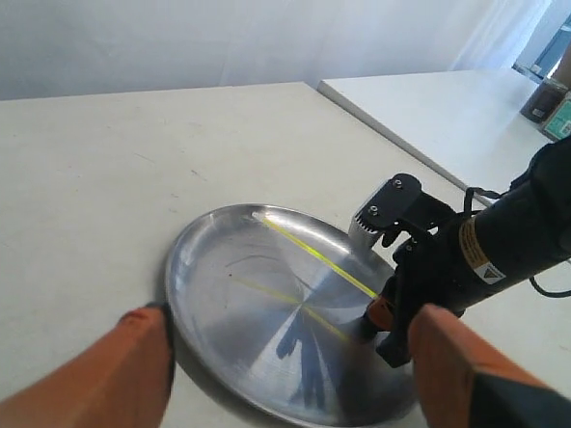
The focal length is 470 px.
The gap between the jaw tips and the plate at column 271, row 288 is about 13.9 inches.
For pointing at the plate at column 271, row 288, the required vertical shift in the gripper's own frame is down.
